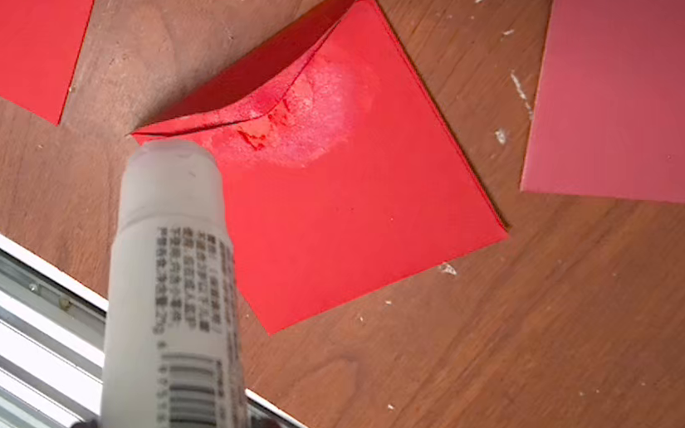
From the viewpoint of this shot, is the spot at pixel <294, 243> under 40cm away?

yep

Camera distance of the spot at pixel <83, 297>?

27.1cm

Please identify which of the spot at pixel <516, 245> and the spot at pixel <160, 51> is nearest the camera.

the spot at pixel <160, 51>

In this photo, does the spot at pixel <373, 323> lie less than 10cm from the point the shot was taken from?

nope

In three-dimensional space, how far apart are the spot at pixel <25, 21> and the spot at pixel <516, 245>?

21.5cm

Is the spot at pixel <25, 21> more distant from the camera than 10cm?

yep

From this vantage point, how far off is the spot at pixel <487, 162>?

23.0cm

